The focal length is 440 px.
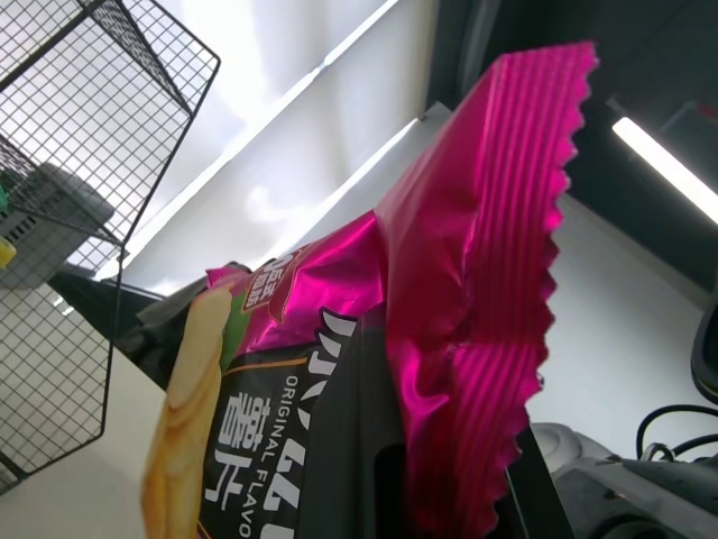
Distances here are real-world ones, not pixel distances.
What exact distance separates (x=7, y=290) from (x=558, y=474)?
0.70m

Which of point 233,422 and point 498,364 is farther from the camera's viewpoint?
point 233,422

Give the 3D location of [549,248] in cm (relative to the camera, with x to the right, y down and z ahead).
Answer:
(2.7, -0.3, 6.1)

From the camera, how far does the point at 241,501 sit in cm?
10.8

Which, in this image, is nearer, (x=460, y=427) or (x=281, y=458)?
(x=460, y=427)

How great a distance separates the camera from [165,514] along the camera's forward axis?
0.496 ft

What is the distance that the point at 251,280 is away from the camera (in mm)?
154

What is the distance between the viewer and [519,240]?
0.205 feet

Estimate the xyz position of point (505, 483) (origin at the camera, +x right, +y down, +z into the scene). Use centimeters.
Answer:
(2.1, 3.0, 6.1)

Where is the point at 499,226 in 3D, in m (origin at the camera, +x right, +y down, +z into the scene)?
(0.021, -0.007, 0.064)

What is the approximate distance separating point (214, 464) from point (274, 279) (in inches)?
2.18

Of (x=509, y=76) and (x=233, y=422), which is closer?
(x=509, y=76)

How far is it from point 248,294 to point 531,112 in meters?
0.11

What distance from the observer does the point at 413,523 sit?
68 millimetres

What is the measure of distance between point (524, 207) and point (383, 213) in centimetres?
4.0

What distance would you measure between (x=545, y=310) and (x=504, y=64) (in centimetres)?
3.7

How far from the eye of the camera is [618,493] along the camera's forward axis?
0.25 m

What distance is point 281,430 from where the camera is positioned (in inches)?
4.46

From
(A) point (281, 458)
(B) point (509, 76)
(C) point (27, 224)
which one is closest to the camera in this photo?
(B) point (509, 76)

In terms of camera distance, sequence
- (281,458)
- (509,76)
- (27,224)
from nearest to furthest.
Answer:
(509,76), (281,458), (27,224)

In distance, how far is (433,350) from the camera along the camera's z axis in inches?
2.71

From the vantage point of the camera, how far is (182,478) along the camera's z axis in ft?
0.47
